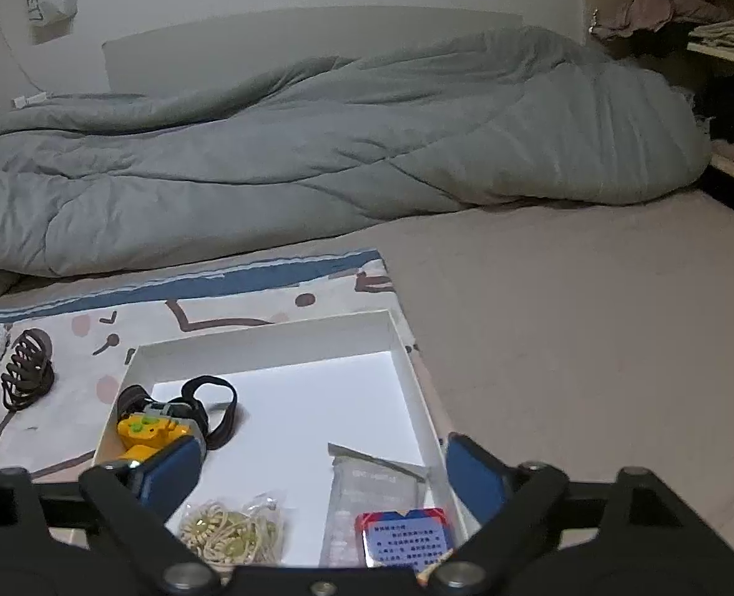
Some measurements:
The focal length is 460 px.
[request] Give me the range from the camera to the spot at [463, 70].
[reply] 975 mm
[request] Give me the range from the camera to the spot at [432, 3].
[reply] 1094 mm
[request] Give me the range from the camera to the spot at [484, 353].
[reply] 497 mm
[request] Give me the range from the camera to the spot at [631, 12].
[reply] 954 mm
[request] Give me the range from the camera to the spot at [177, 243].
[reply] 704 mm
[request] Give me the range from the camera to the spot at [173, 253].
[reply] 709 mm
